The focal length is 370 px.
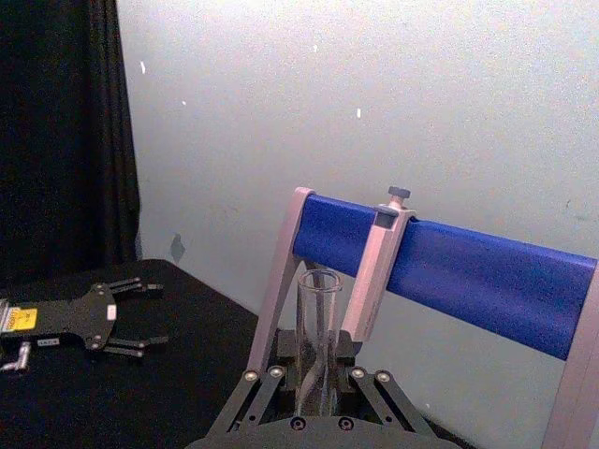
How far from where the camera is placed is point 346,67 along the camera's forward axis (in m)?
0.474

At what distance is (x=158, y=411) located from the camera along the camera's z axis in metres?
0.435

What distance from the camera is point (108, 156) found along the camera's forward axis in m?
0.915

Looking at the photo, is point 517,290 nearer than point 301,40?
Yes

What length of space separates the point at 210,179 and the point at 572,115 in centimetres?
58.5

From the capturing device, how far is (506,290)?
0.859ft

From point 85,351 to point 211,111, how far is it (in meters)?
0.481

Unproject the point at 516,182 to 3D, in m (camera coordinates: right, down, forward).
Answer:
(0.214, -0.041, 0.357)

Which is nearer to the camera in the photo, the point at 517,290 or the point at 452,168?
the point at 517,290

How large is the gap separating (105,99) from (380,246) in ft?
2.812

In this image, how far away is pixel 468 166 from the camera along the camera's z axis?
15.24 inches

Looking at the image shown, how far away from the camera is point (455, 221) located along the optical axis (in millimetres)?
406

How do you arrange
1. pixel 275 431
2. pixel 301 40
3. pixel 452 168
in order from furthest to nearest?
1. pixel 301 40
2. pixel 452 168
3. pixel 275 431

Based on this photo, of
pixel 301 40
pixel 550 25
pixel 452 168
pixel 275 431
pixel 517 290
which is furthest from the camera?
pixel 301 40

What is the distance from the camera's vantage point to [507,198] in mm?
365

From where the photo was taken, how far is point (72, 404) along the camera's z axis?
0.433 metres

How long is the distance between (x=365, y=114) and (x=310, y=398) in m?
0.393

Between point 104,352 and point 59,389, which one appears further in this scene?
point 59,389

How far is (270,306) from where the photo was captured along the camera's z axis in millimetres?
415

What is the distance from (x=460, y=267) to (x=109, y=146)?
896mm

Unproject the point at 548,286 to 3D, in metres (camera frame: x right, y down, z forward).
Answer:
(0.168, 0.041, 0.243)

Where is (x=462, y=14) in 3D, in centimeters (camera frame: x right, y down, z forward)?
(16.7, -21.3, 36.9)

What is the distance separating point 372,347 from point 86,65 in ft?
2.956
